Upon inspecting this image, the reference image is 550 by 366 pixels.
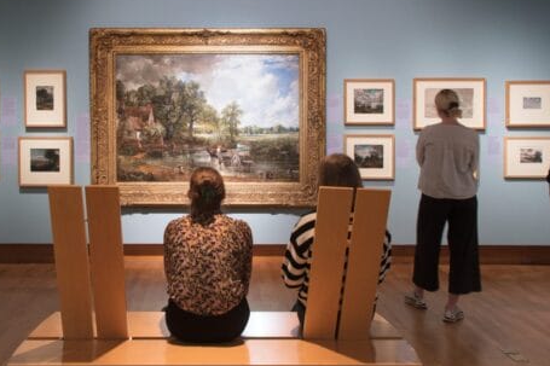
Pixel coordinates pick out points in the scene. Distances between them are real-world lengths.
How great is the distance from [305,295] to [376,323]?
0.52 m

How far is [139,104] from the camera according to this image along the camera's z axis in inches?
426

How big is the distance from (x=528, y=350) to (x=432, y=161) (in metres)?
2.07

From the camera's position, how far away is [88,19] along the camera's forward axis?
10725 millimetres

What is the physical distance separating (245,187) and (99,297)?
6607 mm

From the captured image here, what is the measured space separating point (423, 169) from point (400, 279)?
2530 mm

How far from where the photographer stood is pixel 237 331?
14.7 feet

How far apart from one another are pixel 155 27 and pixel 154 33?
0.11m

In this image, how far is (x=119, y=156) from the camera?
10804 mm

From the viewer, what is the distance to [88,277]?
4325mm

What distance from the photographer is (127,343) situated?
4.41 meters

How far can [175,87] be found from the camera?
1086cm

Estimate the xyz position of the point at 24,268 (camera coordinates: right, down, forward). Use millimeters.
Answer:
(-3669, 1263, 10277)

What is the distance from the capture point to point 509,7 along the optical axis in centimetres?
1116

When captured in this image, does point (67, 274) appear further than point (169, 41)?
No

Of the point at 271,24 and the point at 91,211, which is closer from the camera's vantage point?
the point at 91,211

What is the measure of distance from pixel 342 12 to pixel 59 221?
772 cm

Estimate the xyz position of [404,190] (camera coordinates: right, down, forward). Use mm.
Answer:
(1951, 109, 11117)

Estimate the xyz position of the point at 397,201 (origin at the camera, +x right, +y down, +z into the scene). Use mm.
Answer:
(1843, 274, 11117)

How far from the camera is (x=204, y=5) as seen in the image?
35.5ft

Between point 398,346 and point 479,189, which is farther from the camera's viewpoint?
point 479,189
